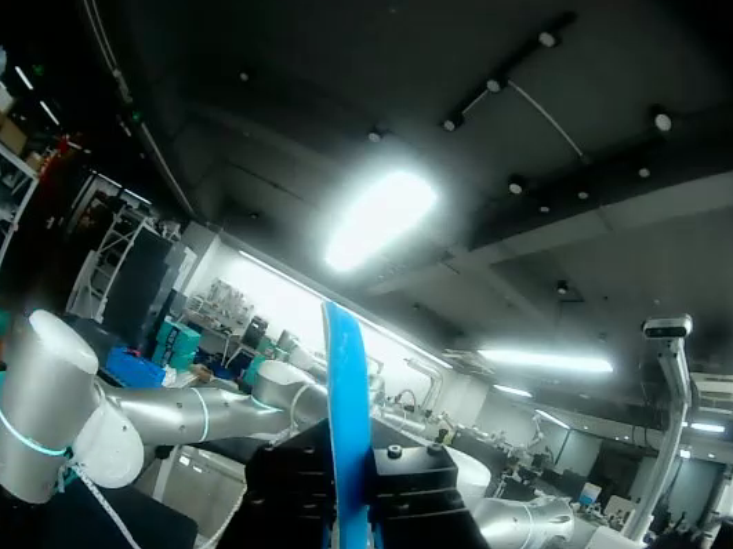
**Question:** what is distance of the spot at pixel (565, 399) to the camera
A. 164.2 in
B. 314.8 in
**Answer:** A.

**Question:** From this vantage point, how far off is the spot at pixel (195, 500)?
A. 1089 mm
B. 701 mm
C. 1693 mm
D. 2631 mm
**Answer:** A.

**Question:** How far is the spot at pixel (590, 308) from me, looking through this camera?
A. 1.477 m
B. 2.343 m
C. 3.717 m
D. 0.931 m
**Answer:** B.

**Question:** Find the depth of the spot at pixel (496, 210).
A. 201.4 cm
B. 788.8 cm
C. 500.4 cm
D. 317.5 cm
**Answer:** A.

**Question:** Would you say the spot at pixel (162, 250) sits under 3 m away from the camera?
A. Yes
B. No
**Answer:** A.

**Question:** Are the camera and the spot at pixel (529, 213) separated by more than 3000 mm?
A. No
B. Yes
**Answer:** A.

